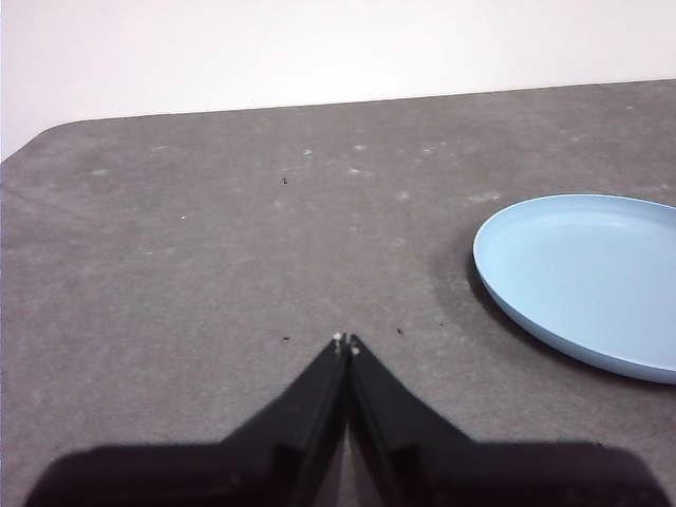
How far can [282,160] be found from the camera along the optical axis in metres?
0.556

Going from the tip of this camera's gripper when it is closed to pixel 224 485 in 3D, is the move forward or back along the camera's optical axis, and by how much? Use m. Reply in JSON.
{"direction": "back", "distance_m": 0.081}

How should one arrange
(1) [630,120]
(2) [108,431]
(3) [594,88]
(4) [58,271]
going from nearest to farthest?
1. (2) [108,431]
2. (4) [58,271]
3. (1) [630,120]
4. (3) [594,88]

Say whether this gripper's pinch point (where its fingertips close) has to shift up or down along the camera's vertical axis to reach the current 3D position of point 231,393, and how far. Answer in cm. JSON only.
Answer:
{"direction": "down", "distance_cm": 5.1}

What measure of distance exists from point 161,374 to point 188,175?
0.295 meters

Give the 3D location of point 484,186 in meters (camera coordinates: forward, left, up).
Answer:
(0.483, -0.139, 0.068)

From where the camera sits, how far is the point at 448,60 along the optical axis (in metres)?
0.729

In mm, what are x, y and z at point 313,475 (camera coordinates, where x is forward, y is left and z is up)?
(81, 6, -37)

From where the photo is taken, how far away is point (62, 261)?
1.274ft

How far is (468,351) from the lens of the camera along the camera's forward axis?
0.957 ft

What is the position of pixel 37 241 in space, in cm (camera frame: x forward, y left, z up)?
(41.6, 26.6, 1.1)

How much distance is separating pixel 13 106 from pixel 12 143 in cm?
5.7

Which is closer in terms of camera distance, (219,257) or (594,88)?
(219,257)

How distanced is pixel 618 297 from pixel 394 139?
13.77 inches

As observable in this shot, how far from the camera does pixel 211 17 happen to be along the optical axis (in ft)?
2.164

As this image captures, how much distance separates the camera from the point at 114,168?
0.549 metres

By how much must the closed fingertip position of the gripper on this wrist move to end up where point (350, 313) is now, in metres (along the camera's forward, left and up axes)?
(0.191, -0.003, -0.013)

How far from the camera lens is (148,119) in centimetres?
69.4

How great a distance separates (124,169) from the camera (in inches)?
21.44

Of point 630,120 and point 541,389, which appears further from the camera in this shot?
point 630,120

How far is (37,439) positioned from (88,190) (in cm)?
31.8

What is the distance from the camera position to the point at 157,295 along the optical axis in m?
0.346

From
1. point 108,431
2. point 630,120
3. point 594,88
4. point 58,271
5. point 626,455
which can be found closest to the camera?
point 626,455

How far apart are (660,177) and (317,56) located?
0.470 metres

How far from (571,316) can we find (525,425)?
9.4 centimetres

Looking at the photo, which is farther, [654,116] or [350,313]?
[654,116]

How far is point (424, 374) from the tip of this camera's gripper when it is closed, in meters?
0.157
